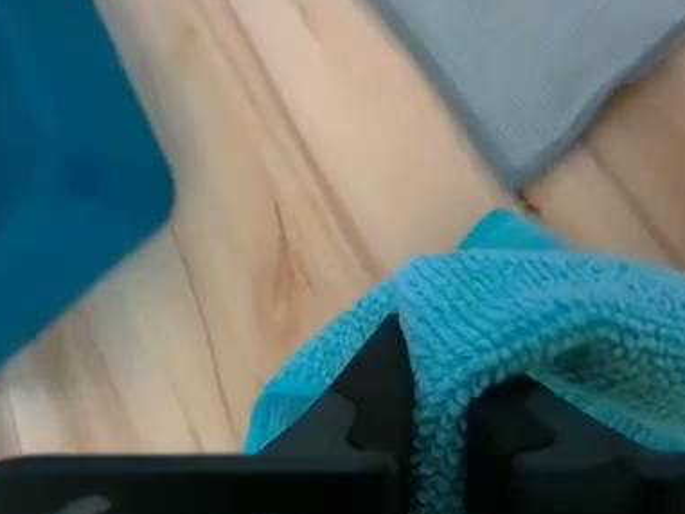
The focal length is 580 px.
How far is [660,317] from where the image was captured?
0.292ft

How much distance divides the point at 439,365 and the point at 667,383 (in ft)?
0.132

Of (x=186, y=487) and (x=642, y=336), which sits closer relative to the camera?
(x=186, y=487)

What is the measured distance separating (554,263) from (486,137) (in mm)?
96

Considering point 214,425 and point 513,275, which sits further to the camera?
point 214,425

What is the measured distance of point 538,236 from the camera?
0.546 ft

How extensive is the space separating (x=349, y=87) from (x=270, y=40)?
0.046 m

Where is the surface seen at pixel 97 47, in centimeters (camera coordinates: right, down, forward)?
(-11.1, -9.5, 26.2)

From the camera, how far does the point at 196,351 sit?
0.236 metres

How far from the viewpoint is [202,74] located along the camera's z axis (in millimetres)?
253

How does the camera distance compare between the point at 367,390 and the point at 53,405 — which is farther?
the point at 53,405

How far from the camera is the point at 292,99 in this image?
229mm

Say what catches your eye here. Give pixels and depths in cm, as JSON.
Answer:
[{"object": "turquoise towel", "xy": [498, 365], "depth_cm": 7.7}]

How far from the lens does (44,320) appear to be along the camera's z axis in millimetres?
271

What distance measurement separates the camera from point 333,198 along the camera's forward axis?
215 millimetres

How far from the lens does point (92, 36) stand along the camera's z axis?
10.48 inches

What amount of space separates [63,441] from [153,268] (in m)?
0.090

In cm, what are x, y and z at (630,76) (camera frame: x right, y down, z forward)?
(8.5, -5.4, 16.8)
